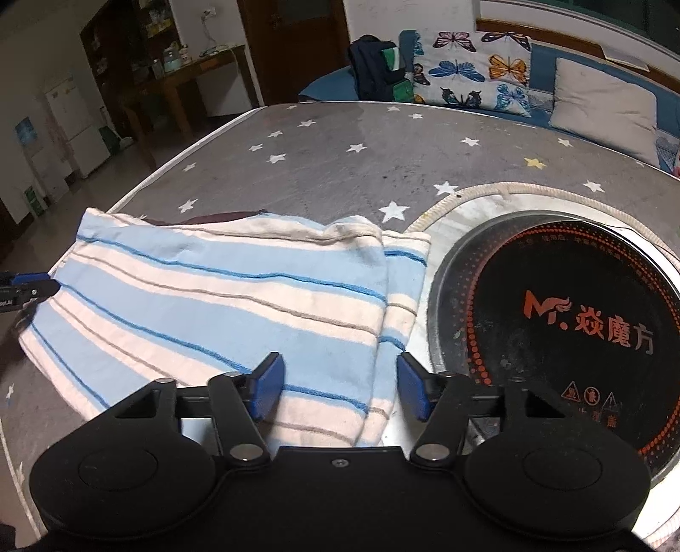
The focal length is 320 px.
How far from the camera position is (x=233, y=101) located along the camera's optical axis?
2390mm

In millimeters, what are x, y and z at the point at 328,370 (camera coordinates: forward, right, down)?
(158, -7, 45)

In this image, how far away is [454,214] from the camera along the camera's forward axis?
251mm

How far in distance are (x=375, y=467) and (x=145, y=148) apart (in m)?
2.961

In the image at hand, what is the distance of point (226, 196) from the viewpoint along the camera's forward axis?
1.078ft

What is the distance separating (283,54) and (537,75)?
77.35 inches

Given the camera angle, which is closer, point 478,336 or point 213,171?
point 478,336

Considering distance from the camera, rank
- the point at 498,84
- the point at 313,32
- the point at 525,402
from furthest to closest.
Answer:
the point at 313,32
the point at 498,84
the point at 525,402

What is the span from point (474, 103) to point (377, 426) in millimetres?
1543

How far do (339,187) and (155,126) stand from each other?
4.284 m

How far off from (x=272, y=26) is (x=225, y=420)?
9.232 ft

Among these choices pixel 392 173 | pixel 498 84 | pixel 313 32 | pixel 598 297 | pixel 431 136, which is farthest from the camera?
pixel 313 32

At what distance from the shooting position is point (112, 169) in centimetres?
279.4

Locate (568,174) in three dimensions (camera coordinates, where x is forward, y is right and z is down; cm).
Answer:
(27.6, 25.6, -12.3)

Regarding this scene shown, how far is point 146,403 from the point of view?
72mm

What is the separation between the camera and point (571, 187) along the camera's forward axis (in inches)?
10.18

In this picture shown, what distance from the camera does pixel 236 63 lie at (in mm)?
2034

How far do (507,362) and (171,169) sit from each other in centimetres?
52.2

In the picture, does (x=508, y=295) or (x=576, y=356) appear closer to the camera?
(x=576, y=356)

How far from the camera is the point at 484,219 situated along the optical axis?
24.5 cm

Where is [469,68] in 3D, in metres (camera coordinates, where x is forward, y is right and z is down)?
(1.195, 0.624, -1.050)

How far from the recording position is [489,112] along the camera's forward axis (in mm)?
1202

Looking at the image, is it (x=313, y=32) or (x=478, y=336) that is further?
(x=313, y=32)
